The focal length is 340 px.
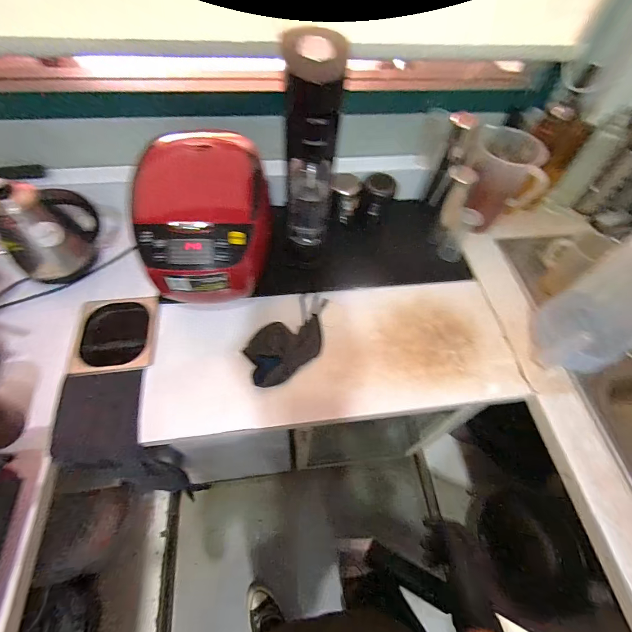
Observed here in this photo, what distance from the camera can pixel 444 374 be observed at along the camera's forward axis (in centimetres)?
70.4

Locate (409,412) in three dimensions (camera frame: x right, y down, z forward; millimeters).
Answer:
(182, 187, 667)

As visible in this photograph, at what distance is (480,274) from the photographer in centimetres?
85.1

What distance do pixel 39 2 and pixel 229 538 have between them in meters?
2.091

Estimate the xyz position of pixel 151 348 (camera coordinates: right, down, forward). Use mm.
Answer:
(-331, 66, 690)

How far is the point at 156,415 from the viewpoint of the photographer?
62.4 cm

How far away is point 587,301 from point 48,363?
1128mm

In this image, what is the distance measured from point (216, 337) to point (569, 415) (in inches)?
28.47

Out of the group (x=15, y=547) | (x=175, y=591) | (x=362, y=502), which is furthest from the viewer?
(x=362, y=502)

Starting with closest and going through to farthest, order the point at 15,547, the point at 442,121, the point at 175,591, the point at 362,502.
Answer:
the point at 15,547 → the point at 442,121 → the point at 175,591 → the point at 362,502

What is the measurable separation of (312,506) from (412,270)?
1.036 metres

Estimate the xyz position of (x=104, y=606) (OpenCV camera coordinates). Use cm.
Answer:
(-62.9, 86.5, 102.1)

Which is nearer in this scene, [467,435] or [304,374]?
[304,374]

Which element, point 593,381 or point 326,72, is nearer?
point 326,72

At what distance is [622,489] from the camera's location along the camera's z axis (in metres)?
0.602

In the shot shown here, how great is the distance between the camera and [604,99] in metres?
0.814

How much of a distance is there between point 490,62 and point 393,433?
1.280 metres

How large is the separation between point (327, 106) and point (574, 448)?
0.757 meters

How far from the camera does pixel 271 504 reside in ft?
4.389

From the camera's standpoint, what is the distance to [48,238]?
670 millimetres

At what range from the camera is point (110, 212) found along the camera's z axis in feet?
2.582

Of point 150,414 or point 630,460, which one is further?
point 630,460

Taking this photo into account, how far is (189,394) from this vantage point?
2.120 ft
